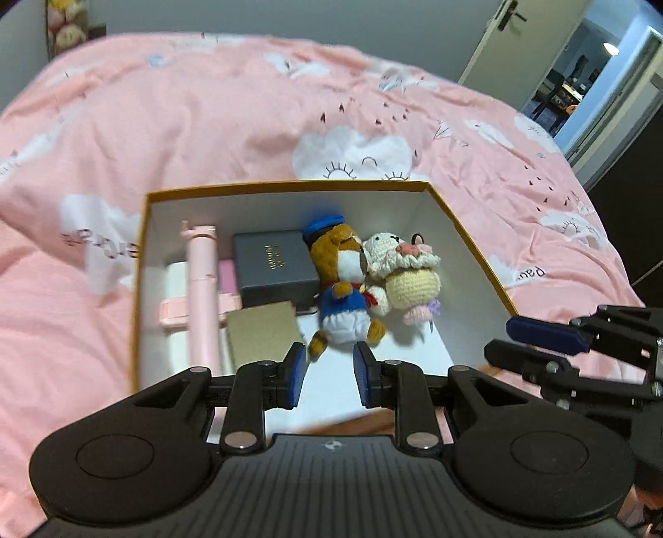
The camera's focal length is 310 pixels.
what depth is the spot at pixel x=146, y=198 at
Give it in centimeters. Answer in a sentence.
The distance from the camera to the spot at pixel x=146, y=198 is 22.9 centimeters.
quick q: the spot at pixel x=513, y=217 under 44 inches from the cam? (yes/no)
Yes.
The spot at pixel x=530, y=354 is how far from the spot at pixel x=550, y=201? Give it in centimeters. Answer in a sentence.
A straight line from the spot at pixel x=550, y=201 to the spot at pixel x=530, y=354 would be 65.6 centimeters long.
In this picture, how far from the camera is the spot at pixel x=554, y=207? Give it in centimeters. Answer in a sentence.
The camera is separated from the spot at pixel x=554, y=207 by 58.8 centimeters.
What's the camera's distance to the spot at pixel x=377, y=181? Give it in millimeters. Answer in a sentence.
The z-distance from the camera to the spot at pixel x=377, y=181 is 305 millimeters.
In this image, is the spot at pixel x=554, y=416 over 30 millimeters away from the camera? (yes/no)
Yes.
